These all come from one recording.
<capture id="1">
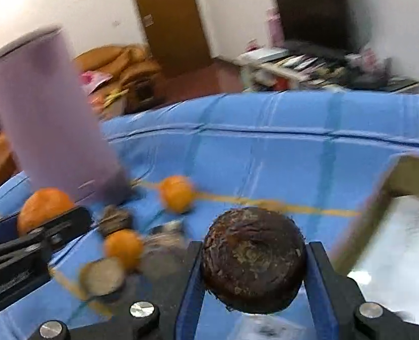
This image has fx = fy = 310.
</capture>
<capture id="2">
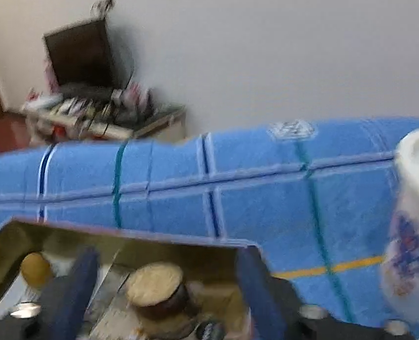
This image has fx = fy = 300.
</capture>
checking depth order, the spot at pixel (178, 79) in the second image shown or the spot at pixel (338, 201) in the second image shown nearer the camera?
The spot at pixel (338, 201) in the second image shown.

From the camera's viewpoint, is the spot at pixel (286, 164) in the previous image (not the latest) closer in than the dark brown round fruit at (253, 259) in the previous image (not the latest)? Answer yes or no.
no

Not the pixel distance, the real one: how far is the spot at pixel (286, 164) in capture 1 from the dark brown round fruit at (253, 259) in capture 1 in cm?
21.5 centimeters

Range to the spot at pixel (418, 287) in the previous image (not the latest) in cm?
Depth: 16.2 centimeters.

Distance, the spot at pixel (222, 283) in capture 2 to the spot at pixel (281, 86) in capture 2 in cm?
The distance is about 111.7 centimeters.

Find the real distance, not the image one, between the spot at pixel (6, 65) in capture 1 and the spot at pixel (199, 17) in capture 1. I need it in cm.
Roughly 442.0 centimeters.

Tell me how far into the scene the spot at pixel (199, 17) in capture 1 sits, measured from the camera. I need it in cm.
417.3 centimeters.

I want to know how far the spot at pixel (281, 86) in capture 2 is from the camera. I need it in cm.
Somewhere near 119.0 centimeters.

